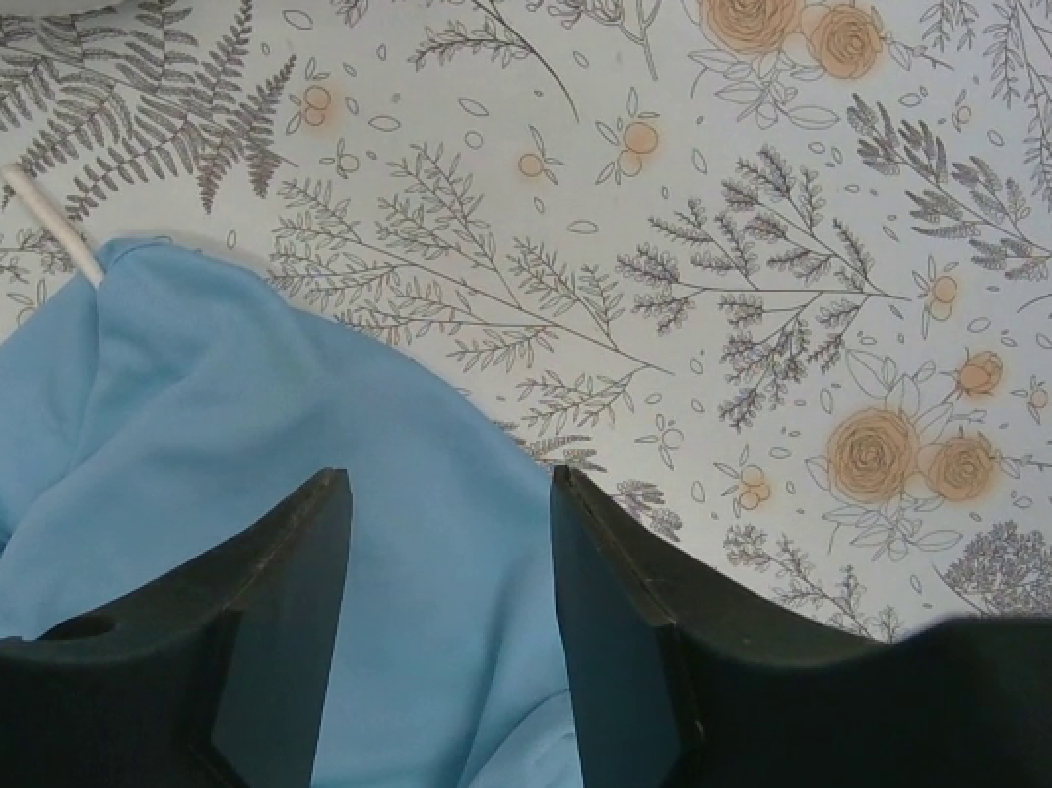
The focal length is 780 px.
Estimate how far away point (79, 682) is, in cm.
4.5
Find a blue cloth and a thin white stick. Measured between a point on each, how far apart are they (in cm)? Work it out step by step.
Blue cloth: pixel (142, 420), depth ≈ 25.3 cm
Thin white stick: pixel (50, 217), depth ≈ 25.2 cm
Difference across the image ≈ 7.3 cm
Depth difference = 25.3 − 25.2 = 0.1 cm
Straight-line distance = √(difference across the image² + depth difference²) = √(7.3² + 0.1²) = 7.3 cm
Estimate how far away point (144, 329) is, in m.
0.253
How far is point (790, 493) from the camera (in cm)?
30.5
